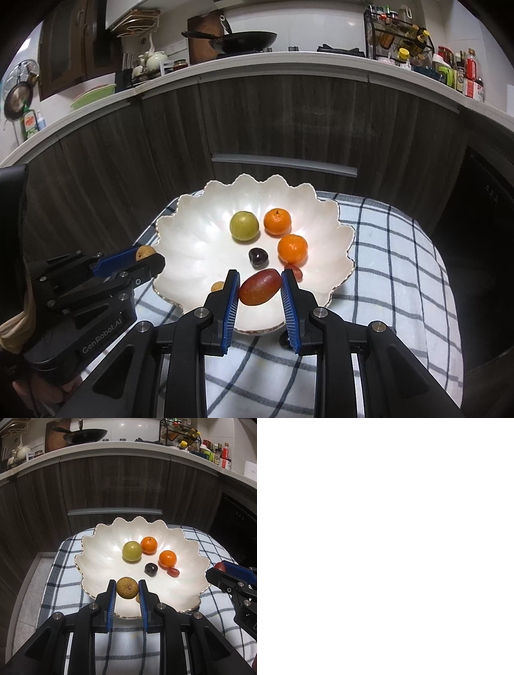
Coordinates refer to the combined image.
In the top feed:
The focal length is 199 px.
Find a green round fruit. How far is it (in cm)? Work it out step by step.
Position in the image: (244, 226)
Opposite edges: (243, 210), (245, 242)
Span in the image = sqrt((245 - 243)^2 + (242 - 210)^2) = 32 px
True span: about 5.0 cm
Depth = focal length * true span / span in the image = 199 * 5.0 / 32 = 31.1 cm
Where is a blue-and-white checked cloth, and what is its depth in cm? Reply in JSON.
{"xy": [395, 257], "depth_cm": 27.6}
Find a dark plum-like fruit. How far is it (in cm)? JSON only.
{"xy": [258, 257], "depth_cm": 27.6}
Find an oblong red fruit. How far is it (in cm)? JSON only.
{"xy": [259, 286], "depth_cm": 11.5}
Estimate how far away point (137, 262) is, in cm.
13.5
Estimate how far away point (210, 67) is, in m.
0.516
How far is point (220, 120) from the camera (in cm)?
67.5
